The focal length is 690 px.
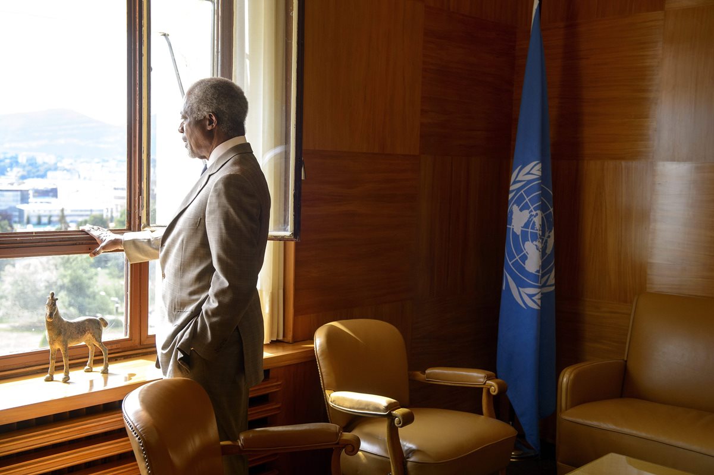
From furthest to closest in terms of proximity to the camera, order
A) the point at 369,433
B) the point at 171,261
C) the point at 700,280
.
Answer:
the point at 700,280, the point at 369,433, the point at 171,261

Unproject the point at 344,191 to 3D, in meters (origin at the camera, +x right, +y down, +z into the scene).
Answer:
(-0.06, -0.21, 3.12)

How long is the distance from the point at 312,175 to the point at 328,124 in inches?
9.4

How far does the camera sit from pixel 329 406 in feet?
8.89

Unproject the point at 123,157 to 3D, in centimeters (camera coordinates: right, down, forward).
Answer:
(-87, -30, 259)

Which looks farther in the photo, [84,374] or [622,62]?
[622,62]

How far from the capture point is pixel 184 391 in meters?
1.87

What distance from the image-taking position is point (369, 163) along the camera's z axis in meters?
3.22

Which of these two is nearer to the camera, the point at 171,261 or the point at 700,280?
the point at 171,261

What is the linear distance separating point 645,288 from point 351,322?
5.36ft

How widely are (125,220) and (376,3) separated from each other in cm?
151

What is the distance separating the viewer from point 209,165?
7.09 feet

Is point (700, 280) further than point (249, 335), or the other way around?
point (700, 280)

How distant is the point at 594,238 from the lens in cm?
373

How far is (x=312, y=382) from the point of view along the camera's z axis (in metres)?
3.01

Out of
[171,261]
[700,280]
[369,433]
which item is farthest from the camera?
[700,280]

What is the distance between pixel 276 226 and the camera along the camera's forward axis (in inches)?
102

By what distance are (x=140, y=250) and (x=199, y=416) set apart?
748 millimetres

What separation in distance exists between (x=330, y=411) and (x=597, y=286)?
1.78 meters

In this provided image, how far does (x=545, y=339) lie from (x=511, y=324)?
195mm

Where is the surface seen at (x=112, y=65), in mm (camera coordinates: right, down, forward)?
(-901, -633, 2547)

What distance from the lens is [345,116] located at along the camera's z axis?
3.10 meters

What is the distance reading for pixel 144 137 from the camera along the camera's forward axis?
7.89 ft
